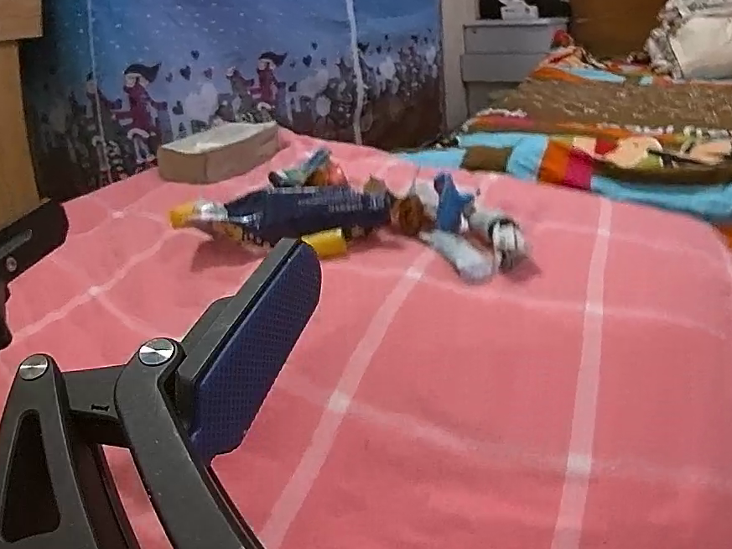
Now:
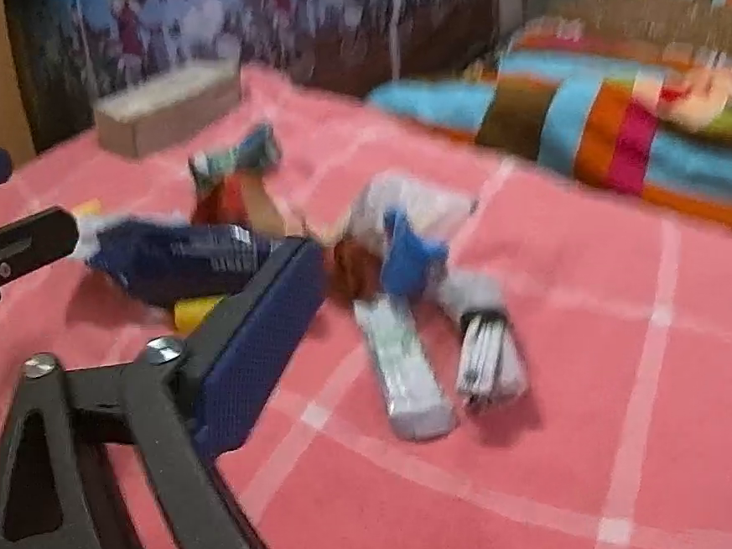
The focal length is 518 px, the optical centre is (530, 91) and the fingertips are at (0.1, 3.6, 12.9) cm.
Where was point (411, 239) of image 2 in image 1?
[453, 193]
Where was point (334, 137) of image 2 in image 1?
[366, 165]
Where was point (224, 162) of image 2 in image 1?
[296, 175]
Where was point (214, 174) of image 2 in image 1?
[292, 181]
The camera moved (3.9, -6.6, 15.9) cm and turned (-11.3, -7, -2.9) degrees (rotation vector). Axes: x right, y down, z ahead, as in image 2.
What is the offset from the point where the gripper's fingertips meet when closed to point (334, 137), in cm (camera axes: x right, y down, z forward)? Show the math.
Match in image 1: (366, 165)
Lens distortion: small
With the camera's turn undone = (366, 165) rotated by (11.3, 7, 2.9) degrees = (434, 55)
Parallax in x = 434 - 334 = 100 px
Pixels from centre = 434 - 530 = -96 px
Depth = (focal length * move right - pixels from centre * move ahead) / parallax = (518 * 3.9 - (-96) * 15.9) / 100 = (2020.2 - (-1526.4)) / 100 = 3546.6 / 100 = 35.5 cm
Right of the camera: about -14.2 cm
Down from the camera: about 3.3 cm
Offset = (right, down, depth) - fingertips = (-14.2, 3.3, 35.5) - (0.1, 3.6, 12.9) = (-14.3, -0.3, 22.6) cm
If I closed now, would that point be between the fingertips? no
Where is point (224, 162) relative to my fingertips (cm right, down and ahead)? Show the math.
Match in image 1: (296, 175)
Lens distortion: too large to triangulate
Depth: about 27.9 cm
Right of the camera: about -19.0 cm
Down from the camera: about 4.4 cm
Offset = (right, down, depth) - fingertips = (-19.0, 4.4, 27.9) - (0.1, 3.6, 12.9) = (-19.1, 0.8, 15.0) cm
If I closed now, would that point be between the fingertips? no
